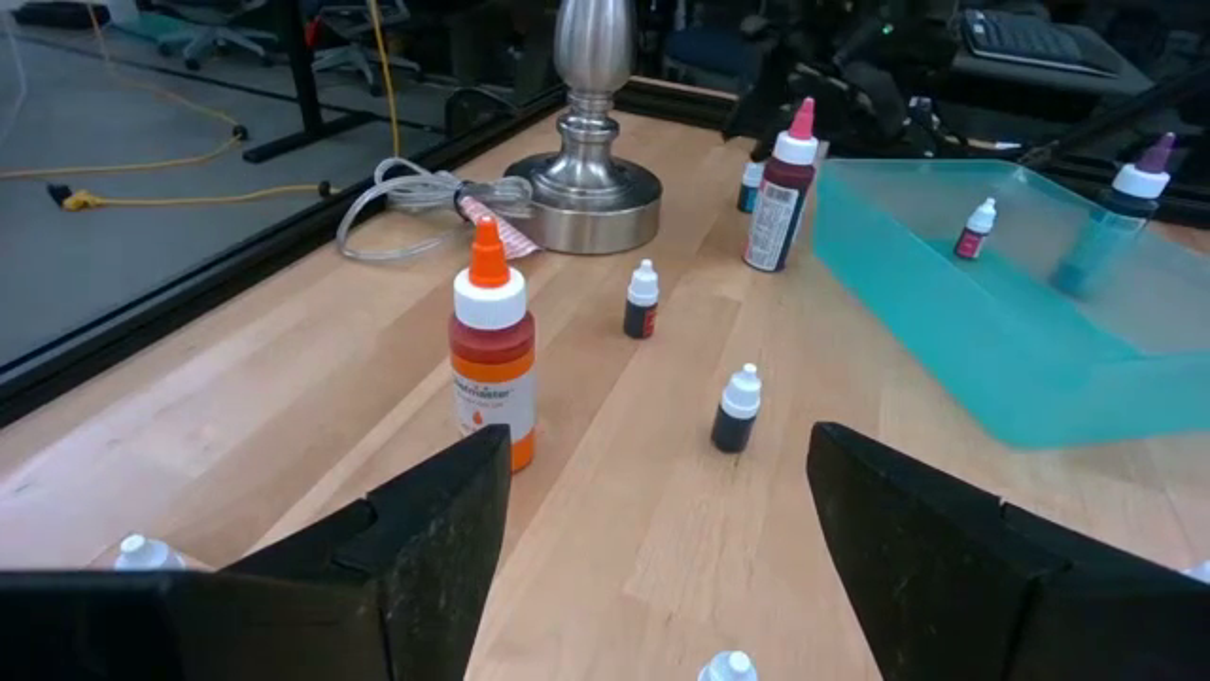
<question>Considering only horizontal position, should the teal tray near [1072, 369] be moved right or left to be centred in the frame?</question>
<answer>Left.</answer>
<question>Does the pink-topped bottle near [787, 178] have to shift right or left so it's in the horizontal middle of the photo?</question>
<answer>Left.</answer>
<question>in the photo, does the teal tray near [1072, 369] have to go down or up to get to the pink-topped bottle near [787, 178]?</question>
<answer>Up.</answer>
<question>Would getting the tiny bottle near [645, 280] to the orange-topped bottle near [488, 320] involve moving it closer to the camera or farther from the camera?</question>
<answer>Closer.</answer>
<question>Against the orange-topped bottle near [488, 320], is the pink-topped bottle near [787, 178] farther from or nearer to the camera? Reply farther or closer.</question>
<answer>Farther.</answer>
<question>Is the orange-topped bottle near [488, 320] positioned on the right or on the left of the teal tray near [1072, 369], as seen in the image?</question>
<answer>Left.</answer>
